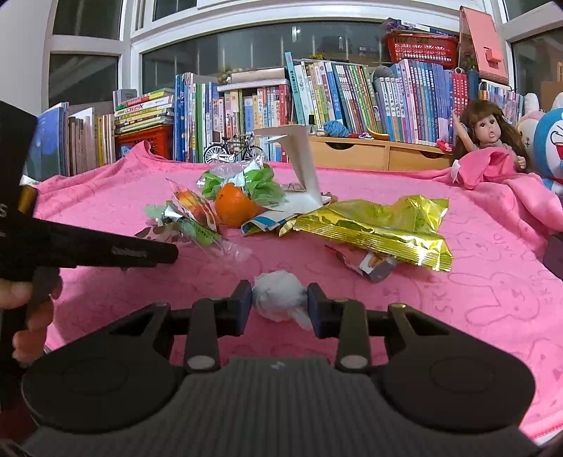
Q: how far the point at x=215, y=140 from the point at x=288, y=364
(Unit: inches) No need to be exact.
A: About 29 inches
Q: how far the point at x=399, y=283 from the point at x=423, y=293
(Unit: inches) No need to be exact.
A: About 1 inch
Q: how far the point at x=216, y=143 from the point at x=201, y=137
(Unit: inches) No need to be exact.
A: About 2 inches
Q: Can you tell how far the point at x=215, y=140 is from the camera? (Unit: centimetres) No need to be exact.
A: About 72 centimetres
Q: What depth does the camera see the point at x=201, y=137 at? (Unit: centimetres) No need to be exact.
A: About 71 centimetres
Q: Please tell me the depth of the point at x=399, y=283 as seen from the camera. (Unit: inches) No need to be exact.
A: About 8 inches
